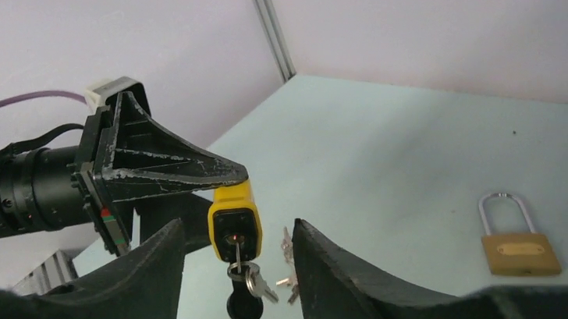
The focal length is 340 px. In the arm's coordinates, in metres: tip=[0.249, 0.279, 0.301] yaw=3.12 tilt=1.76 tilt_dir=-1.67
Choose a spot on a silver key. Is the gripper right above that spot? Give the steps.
Silver key: pixel (258, 288)
Where the gripper would land: below the picture
Gap right in the picture: about -0.012 m
Gap up in the picture: about 0.007 m
Picture right, in the arm's axes = (cos(yaw), sin(yaw)) = (cos(3.12), sin(3.12)) = (-1.000, 0.022)
Picture up, in the arm's axes = (-sin(yaw), cos(yaw)) = (-0.022, -1.000)
Move = gap right * picture right + gap up * picture up = -0.012 * (-1.000, 0.022) + 0.007 * (-0.022, -1.000) = (0.012, -0.007) m
New position = tip + move = (0.249, 0.279) + (0.012, -0.007) = (0.261, 0.272) m
Distance to move = sqrt(0.012^2 + (-0.007)^2) = 0.014 m
Lined up (within 0.02 m)? 0.014 < 0.02, so yes
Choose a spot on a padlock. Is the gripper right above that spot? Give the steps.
Padlock: pixel (520, 254)
Where the gripper would land: below the picture
Gap right in the picture: about 0.201 m
Gap up in the picture: about 0.119 m
Picture right, in the arm's axes = (cos(yaw), sin(yaw)) = (cos(3.12), sin(3.12)) = (-1.000, 0.022)
Picture up, in the arm's axes = (-sin(yaw), cos(yaw)) = (-0.022, -1.000)
Move = gap right * picture right + gap up * picture up = 0.201 * (-1.000, 0.022) + 0.119 * (-0.022, -1.000) = (-0.204, -0.115) m
New position = tip + move = (0.249, 0.279) + (-0.204, -0.115) = (0.045, 0.164) m
Distance to move = sqrt((-0.204)^2 + (-0.115)^2) = 0.234 m
Lined up (within 0.02 m)? 0.234 >= 0.02, so no
